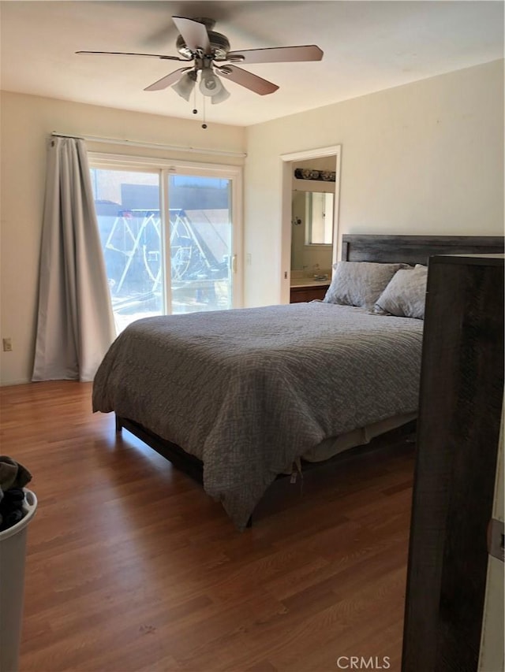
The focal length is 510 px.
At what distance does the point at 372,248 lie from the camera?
4.25 meters

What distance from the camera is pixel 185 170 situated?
17.3 feet

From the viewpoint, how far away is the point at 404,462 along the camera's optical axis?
3051 millimetres

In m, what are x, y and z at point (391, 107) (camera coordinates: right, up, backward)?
(1.09, 1.79, -4.01)

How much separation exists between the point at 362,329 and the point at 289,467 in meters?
1.04

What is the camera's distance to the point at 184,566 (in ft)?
6.73

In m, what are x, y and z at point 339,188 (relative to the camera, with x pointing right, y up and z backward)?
(0.77, 1.31, -4.53)

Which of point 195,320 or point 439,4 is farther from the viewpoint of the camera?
point 195,320

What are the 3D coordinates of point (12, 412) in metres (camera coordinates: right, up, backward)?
(-1.78, -0.57, -3.79)

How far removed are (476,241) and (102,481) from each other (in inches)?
111

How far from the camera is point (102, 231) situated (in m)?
4.90

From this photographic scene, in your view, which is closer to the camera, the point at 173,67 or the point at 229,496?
the point at 229,496

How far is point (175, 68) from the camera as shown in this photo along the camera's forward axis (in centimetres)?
351

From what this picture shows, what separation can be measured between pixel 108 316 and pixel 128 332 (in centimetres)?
165

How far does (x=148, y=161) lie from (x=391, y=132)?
231 centimetres

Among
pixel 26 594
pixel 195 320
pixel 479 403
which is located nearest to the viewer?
pixel 479 403

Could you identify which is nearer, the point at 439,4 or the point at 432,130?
the point at 439,4

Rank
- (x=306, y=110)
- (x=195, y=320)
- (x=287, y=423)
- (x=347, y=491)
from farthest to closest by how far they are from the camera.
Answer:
(x=306, y=110)
(x=195, y=320)
(x=347, y=491)
(x=287, y=423)

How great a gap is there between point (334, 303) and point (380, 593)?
2.62 metres

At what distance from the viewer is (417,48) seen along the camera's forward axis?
3066mm

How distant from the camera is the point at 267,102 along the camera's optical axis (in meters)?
4.43

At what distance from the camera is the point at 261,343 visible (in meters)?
2.60

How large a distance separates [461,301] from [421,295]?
2.70 meters
